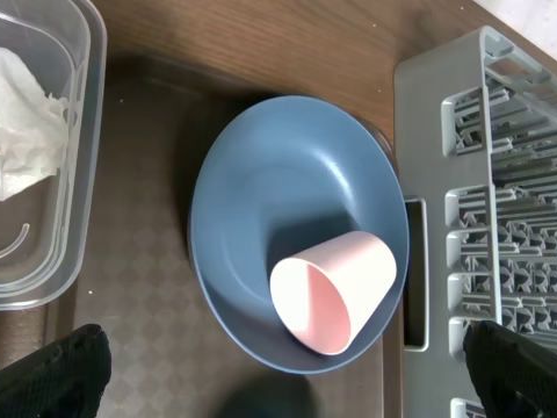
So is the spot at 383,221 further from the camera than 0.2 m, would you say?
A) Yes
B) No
A
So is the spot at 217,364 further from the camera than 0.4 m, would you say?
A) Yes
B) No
B
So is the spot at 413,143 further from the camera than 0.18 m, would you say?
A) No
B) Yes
B
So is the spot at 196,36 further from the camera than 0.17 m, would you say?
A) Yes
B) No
A
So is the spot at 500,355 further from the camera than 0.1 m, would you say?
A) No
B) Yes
A
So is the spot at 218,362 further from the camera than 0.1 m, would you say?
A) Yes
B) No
A
